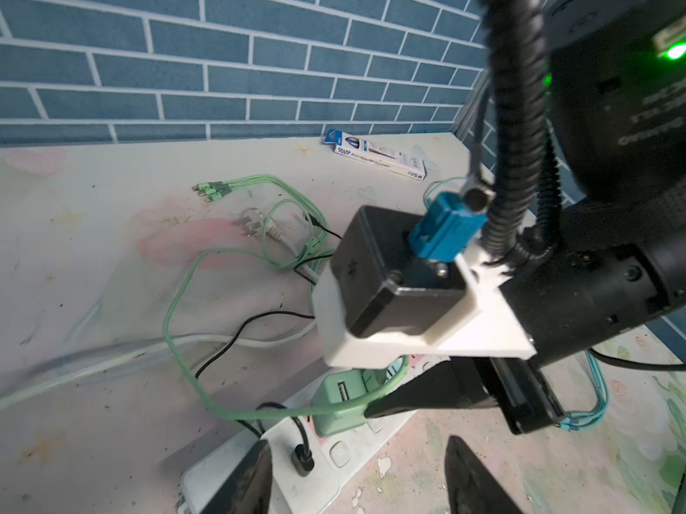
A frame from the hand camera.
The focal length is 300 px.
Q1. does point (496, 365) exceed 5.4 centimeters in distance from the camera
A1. Yes.

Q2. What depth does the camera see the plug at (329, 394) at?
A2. 18.0 centimeters.

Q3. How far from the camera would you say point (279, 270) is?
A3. 36.9 centimeters.

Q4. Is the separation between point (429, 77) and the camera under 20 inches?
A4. No.

